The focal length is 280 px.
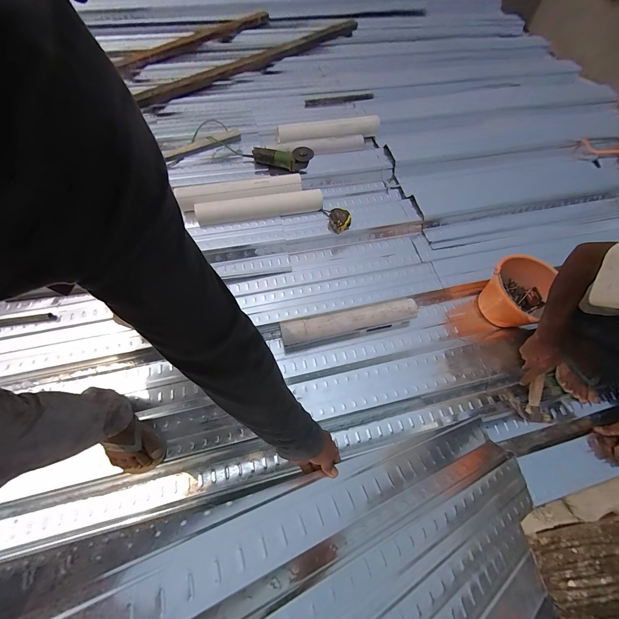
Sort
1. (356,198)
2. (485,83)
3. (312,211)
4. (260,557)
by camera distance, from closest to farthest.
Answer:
1. (260,557)
2. (312,211)
3. (356,198)
4. (485,83)

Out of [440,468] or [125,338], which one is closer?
[440,468]

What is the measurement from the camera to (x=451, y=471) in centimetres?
62.7

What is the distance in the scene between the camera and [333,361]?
36.33 inches

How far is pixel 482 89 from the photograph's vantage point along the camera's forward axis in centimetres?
170.8

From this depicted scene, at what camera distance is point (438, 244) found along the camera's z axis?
3.834 ft

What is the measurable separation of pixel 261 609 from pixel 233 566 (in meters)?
0.07

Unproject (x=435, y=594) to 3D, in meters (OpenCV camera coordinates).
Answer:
(0.207, 0.469, 0.453)

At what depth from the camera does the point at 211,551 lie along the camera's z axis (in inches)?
15.78

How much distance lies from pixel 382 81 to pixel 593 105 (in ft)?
4.07

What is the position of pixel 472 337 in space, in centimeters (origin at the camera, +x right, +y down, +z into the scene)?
(58.2, 10.1, 98.3)

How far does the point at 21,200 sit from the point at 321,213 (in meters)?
1.08

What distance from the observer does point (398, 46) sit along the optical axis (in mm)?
1951

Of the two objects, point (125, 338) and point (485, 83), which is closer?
point (125, 338)

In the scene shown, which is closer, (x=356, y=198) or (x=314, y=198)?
(x=314, y=198)

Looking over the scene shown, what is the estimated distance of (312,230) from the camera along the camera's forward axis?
1128 mm

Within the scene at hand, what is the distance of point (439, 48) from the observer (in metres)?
1.94

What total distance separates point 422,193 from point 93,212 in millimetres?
1470

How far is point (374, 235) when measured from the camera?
1170 mm

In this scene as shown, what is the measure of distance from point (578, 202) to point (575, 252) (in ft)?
2.80

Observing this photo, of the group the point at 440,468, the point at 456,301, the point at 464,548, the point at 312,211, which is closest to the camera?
the point at 464,548

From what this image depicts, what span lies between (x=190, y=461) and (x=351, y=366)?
541 millimetres

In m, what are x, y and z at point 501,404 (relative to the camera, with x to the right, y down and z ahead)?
(0.614, 0.305, 0.881)
